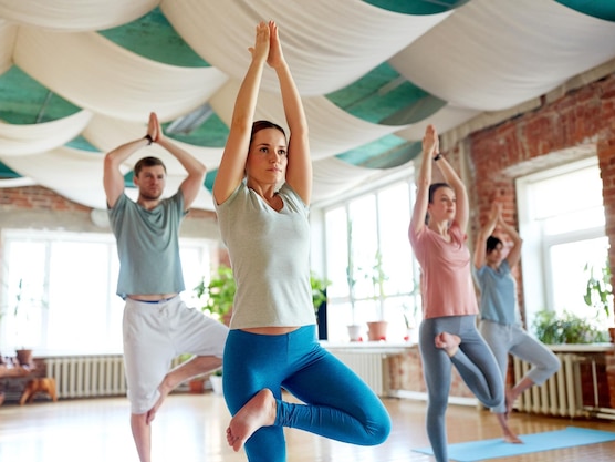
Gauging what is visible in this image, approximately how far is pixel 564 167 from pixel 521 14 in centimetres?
224

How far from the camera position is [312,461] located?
379 centimetres

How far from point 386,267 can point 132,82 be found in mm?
4664

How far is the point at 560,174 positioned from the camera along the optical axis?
20.3 ft

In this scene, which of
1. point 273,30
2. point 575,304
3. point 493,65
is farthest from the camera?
point 575,304

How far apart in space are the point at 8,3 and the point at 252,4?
4.52 ft

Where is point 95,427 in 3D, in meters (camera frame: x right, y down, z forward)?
(-1.90, 1.76, 5.88)

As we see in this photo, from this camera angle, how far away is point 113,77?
4965 mm

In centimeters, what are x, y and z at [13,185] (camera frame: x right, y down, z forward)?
(-394, -61, 879)

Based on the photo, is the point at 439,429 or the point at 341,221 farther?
the point at 341,221

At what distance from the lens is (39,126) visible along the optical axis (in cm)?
610

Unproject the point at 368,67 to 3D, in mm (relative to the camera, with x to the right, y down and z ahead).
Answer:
(424, -1130, 4510)

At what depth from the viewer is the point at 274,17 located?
12.7 ft

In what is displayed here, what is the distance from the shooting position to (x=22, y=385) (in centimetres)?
899

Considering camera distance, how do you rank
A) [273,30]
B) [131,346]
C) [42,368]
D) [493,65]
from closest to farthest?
[273,30], [131,346], [493,65], [42,368]

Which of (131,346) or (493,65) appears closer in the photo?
(131,346)

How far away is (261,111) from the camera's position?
562 cm

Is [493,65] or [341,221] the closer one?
[493,65]

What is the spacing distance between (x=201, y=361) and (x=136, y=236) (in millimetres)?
690

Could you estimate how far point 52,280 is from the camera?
31.4 ft

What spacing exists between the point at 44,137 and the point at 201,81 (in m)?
2.12

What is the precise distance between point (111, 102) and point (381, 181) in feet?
14.3

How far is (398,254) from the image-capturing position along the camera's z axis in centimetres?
848
